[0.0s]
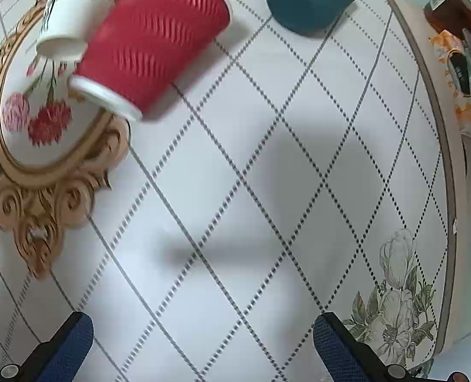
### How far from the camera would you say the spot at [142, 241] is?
19.3 cm

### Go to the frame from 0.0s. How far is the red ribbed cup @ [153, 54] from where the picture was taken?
15.5 cm

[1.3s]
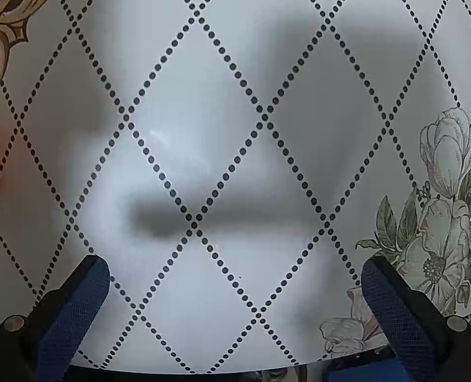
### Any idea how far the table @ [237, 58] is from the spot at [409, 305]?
13.1 cm

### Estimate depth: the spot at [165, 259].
15.9 cm

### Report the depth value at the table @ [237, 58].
14.2 cm

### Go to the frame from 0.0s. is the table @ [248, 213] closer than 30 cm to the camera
yes

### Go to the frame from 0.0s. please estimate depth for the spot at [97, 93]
14.6 cm

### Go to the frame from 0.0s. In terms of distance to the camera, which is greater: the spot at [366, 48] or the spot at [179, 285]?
the spot at [366, 48]

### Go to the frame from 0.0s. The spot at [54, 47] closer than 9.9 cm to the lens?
no

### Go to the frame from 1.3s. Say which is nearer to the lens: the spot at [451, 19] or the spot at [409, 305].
the spot at [409, 305]

